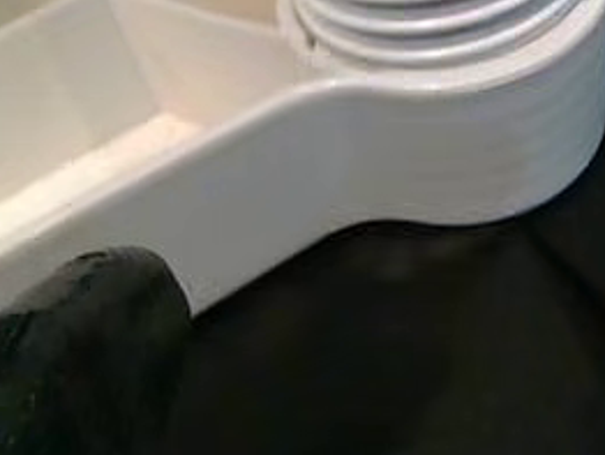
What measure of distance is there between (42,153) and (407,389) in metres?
0.086

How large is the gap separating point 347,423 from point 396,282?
28 millimetres

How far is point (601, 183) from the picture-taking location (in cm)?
16.5

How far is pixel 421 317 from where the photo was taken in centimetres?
15.7

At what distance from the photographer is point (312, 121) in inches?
5.76

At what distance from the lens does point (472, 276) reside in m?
0.161

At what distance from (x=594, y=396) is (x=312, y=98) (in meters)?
0.062

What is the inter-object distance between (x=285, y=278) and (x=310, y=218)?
0.041 feet

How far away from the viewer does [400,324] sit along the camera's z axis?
157 millimetres

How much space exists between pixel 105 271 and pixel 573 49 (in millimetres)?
83

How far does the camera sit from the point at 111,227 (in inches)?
5.51

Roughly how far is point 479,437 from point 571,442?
13 mm

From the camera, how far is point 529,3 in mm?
134

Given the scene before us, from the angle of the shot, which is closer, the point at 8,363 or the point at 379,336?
the point at 8,363

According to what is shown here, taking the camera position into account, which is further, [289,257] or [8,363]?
[289,257]

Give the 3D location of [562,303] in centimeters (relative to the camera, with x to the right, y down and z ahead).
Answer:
(4.3, 1.3, 15.5)

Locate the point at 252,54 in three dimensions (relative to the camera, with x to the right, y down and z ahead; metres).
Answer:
(-0.009, -0.031, 0.166)

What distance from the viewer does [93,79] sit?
0.594 ft

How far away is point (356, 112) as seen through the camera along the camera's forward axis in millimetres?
146

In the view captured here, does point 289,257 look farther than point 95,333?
Yes

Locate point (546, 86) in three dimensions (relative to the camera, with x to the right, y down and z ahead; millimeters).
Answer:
(38, -22, 142)
